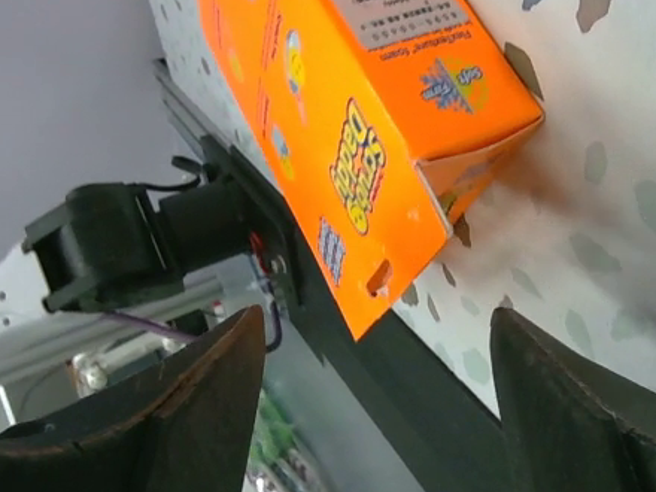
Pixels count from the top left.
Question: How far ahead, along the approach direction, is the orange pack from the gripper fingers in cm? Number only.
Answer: 3.4

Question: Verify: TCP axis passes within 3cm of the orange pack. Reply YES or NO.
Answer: NO

